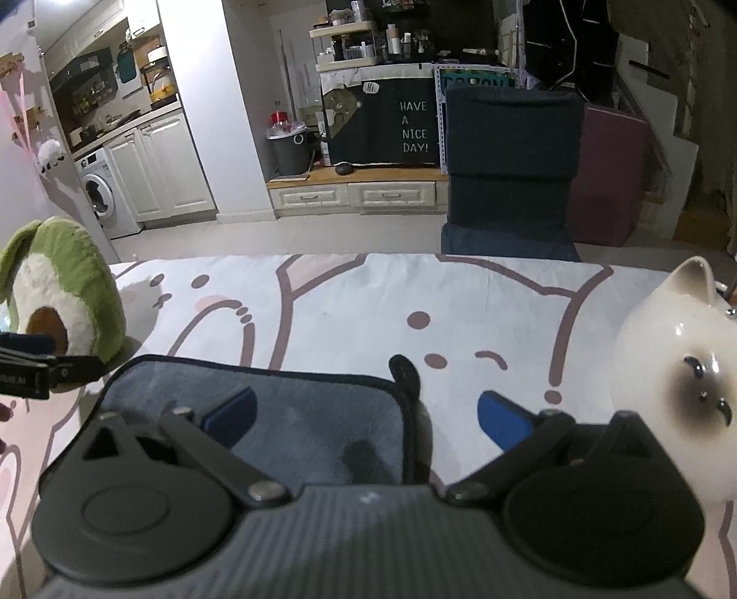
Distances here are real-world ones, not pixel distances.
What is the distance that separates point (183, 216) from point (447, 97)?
86.39 inches

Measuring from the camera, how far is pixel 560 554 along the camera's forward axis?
36mm

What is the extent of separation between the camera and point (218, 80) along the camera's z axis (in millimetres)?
1439

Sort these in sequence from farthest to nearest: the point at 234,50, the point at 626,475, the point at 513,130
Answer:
1. the point at 234,50
2. the point at 513,130
3. the point at 626,475

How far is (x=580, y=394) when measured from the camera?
0.219 m

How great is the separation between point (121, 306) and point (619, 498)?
40.8cm

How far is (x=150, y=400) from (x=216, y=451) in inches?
9.41

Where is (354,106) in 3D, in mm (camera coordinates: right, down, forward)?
(-73, -1106, 1586)

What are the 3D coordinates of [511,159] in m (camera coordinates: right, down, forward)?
(0.382, -0.411, 0.787)

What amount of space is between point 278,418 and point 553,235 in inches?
37.35

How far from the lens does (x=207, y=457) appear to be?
2.61 inches

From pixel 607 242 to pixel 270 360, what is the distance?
1.915 metres

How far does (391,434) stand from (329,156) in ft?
6.250

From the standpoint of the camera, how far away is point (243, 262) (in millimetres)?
392

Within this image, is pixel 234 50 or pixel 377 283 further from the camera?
pixel 234 50

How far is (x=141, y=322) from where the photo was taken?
13.44 inches

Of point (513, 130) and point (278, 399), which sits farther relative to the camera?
point (513, 130)

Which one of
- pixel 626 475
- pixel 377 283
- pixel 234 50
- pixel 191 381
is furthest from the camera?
pixel 234 50

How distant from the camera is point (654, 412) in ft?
0.494

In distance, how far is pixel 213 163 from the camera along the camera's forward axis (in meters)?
1.839

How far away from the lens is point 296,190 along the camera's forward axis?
1.906 meters

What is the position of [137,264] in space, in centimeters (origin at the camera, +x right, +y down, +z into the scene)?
(-36.0, -7.8, 44.3)

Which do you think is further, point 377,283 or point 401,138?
point 401,138
